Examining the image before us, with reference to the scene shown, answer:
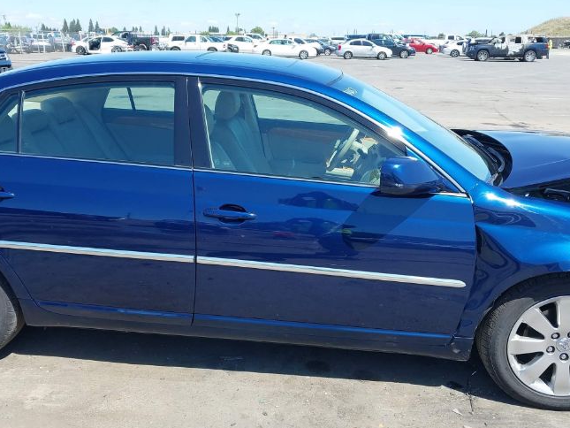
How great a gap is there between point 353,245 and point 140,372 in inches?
55.2

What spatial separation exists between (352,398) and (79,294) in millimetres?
1531

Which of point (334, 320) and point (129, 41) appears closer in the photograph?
point (334, 320)

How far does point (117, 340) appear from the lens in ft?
11.8

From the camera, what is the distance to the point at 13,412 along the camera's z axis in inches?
113

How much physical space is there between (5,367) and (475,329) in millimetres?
2539

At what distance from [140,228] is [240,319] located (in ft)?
2.26

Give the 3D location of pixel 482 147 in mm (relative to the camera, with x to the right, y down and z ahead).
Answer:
(1272, -430, 3903)

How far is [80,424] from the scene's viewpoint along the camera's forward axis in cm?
283

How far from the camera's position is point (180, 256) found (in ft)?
9.63

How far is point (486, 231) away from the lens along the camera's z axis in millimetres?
2862

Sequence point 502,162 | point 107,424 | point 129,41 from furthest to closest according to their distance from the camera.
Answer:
point 129,41 → point 502,162 → point 107,424

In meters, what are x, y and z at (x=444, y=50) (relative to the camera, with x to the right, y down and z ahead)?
(15.21, -15.54, 57.55)

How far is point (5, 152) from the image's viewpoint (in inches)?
121

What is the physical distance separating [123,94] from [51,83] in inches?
14.8

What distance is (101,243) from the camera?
9.75 ft

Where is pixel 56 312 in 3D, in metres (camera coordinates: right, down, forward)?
(-1.24, 0.53, 3.19)

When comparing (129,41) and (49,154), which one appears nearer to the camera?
(49,154)

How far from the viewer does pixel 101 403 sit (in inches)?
118

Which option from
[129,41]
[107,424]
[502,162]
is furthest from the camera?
[129,41]

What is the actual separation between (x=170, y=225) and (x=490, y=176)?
1.68 m

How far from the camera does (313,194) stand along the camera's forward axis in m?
2.87

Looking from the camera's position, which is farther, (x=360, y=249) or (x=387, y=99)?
(x=387, y=99)
